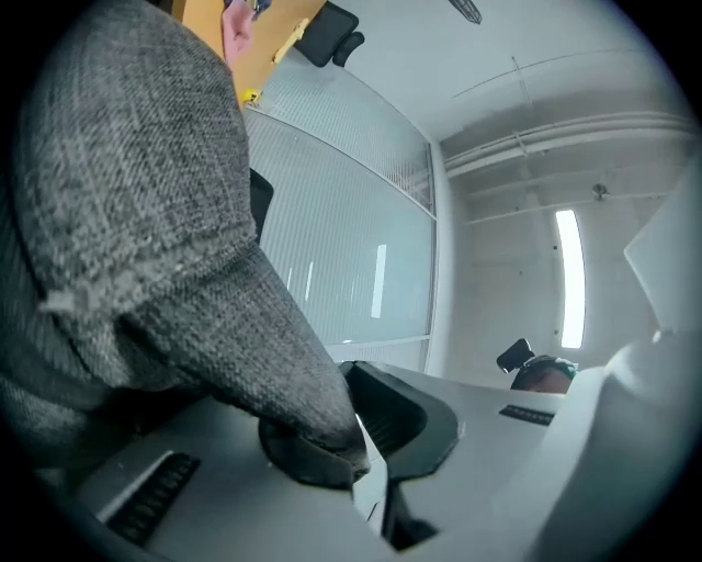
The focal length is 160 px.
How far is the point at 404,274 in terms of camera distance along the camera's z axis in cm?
116.3

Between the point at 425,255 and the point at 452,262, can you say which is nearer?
the point at 425,255

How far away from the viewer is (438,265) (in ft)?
4.679

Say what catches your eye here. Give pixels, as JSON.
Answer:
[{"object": "bag", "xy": [144, 209]}]

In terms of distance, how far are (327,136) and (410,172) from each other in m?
0.803

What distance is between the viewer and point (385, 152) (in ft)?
3.485

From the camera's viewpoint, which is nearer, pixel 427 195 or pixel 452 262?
pixel 427 195

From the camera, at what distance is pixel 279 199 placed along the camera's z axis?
0.663m

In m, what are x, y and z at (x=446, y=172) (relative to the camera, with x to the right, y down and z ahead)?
(1.189, -1.339, 1.698)

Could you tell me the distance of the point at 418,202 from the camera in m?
1.274

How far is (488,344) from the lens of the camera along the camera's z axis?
171.2cm

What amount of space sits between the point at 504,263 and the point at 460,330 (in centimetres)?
104.5

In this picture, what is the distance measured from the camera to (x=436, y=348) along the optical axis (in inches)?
56.26

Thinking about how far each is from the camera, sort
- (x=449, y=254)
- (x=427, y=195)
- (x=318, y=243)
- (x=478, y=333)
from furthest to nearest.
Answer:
(x=478, y=333) → (x=449, y=254) → (x=427, y=195) → (x=318, y=243)

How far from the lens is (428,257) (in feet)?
4.474

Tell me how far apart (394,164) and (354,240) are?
78.1 centimetres

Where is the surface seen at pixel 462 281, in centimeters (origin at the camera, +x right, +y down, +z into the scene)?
(135.9, 2.3, 182.3)

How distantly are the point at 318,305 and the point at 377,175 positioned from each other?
3.036 ft
